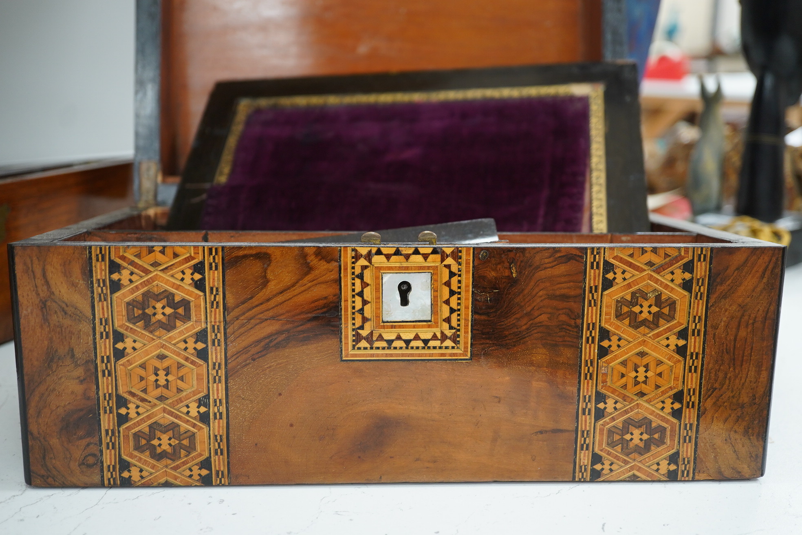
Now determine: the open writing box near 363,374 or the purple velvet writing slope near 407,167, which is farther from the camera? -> That would be the purple velvet writing slope.
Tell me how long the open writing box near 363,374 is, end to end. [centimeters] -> About 36cm, I think.
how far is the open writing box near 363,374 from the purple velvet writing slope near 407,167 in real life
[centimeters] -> roughly 19cm
